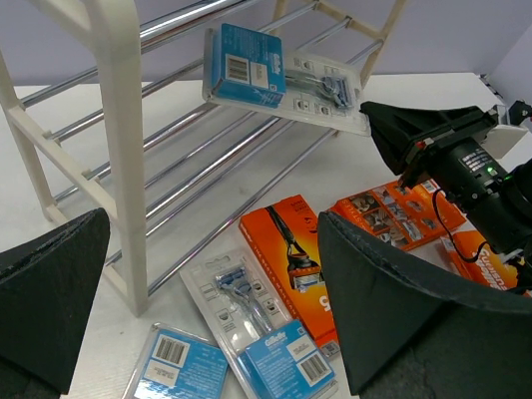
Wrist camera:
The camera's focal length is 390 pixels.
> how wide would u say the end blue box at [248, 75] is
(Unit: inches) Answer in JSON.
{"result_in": 2.9}
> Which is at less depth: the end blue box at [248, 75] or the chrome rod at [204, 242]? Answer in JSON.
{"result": "end blue box"}
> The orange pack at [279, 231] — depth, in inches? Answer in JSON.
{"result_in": 20.2}
